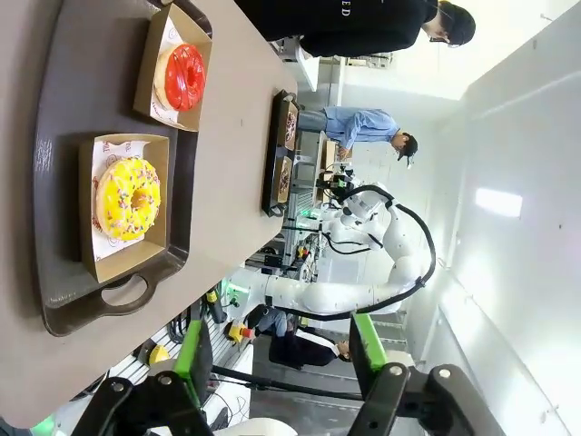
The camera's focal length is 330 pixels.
lens-to-point at [494, 276] distance ... 278 cm.
range to the point at [394, 173] ... 498 cm.
nearer to lens (the point at [555, 284] / the point at [36, 292]) ... The point at [36, 292].
real distance the point at [555, 284] to the point at [182, 220] ... 246 cm.
distance between the point at [226, 354] and the point at [534, 218] ... 250 cm.
camera-to-point at [182, 220] distance ... 48 cm.
the point at [226, 354] vs the point at [534, 218] farther ... The point at [534, 218].
